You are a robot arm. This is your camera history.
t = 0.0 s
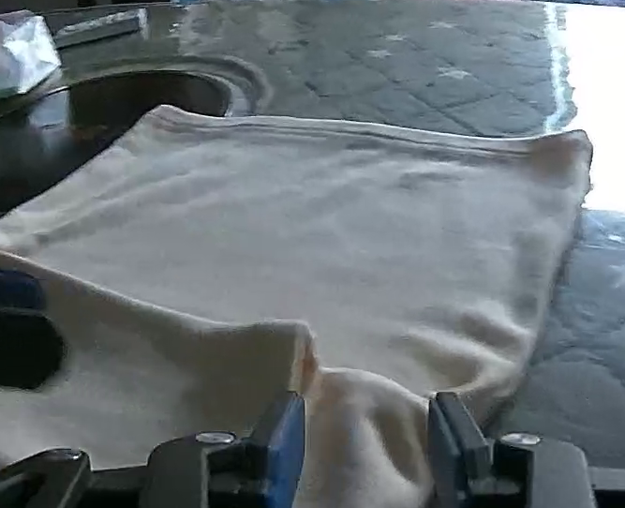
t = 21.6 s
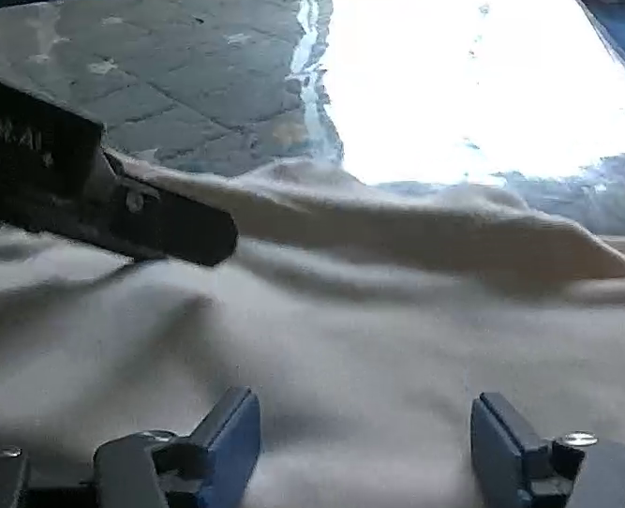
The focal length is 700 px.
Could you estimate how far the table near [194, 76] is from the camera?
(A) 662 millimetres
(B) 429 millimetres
(B)
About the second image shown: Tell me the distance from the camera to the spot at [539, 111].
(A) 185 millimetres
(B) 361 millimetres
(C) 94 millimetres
(B)
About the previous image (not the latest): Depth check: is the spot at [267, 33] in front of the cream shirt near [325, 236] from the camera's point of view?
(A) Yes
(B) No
(B)
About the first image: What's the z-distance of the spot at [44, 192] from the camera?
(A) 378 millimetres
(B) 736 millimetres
(A)
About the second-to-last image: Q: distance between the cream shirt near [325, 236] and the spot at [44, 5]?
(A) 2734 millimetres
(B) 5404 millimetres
(A)
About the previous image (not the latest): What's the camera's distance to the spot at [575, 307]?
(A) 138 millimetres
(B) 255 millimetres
(B)
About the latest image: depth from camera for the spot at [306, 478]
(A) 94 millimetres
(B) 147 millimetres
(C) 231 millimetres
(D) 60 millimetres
(B)
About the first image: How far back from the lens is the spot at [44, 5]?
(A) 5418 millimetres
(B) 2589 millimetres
(B)
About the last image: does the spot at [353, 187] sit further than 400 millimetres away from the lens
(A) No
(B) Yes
(A)
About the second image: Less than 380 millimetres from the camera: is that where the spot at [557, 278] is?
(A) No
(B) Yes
(B)
